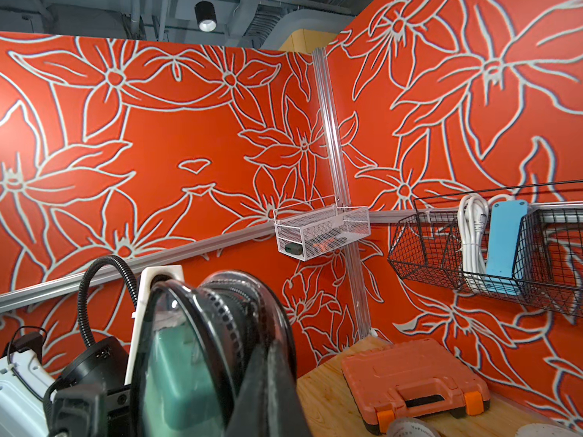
Is the point at (269, 270) or is the point at (446, 19) the farther one from the camera?
Answer: The point at (269, 270).
Between the point at (347, 67) and the point at (269, 270), how far is it?
Answer: 641 mm.
which one is more distant the point at (510, 138) or the point at (347, 67)
Answer: The point at (347, 67).
Checking: how far is the point at (501, 122) from my camera right now?
Answer: 538 mm.
